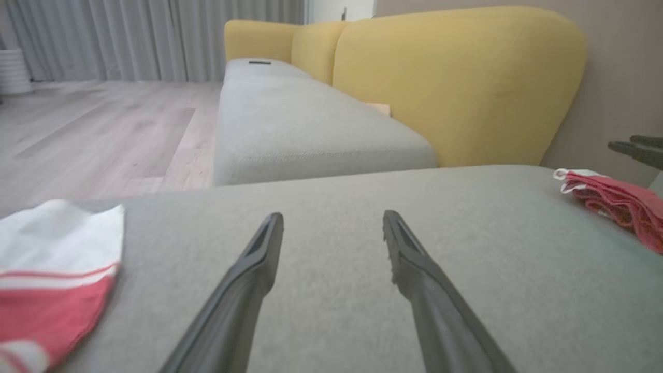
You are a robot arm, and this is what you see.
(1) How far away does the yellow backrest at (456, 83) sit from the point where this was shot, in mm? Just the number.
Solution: 664
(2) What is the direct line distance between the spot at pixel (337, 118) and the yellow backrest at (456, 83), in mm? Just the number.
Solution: 328
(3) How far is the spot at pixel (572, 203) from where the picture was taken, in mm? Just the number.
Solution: 363
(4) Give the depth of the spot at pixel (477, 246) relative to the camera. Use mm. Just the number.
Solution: 249
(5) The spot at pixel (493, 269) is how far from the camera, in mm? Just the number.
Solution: 222
